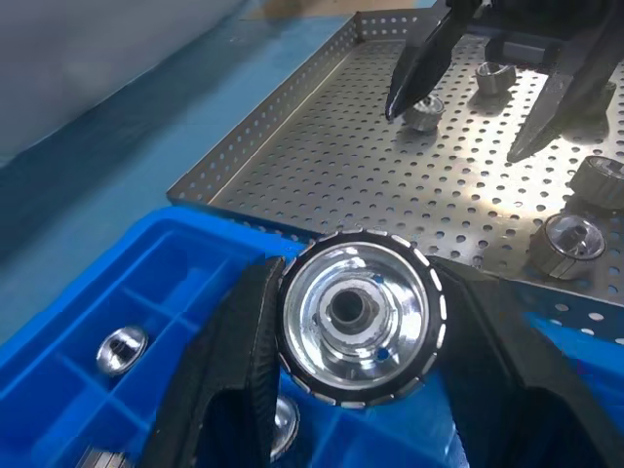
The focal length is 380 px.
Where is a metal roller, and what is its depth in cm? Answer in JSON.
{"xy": [566, 246], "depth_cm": 21.8}
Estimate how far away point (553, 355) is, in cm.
6.5
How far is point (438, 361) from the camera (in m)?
0.081
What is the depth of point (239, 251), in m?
0.238
